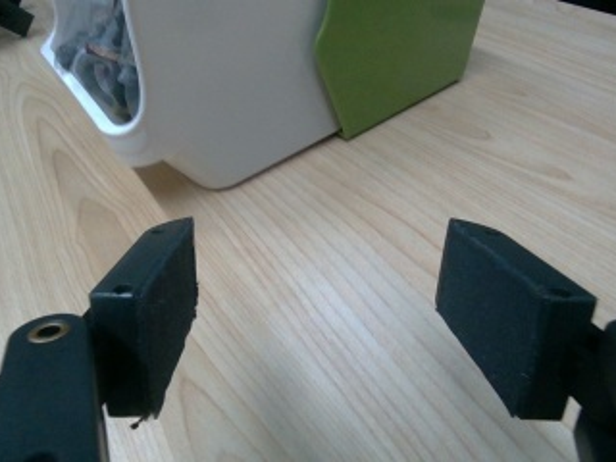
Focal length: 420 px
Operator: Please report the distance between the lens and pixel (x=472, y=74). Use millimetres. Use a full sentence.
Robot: Measured from the camera, pixel (x=472, y=74) is 324 millimetres away.
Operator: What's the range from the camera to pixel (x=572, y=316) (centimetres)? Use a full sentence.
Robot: The z-distance from the camera to pixel (x=572, y=316) is 7.2 centimetres.
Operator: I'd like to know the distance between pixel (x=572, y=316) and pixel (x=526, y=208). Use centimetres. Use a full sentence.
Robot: The 3D distance between pixel (x=572, y=316) and pixel (x=526, y=208) comes to 16.6 centimetres.
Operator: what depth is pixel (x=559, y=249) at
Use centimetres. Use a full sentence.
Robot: The depth of pixel (x=559, y=249) is 20.3 centimetres.
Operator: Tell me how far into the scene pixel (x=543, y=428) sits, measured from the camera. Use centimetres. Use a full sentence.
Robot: The range from the camera to pixel (x=543, y=428) is 14.7 centimetres.
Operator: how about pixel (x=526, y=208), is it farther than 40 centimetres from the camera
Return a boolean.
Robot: False
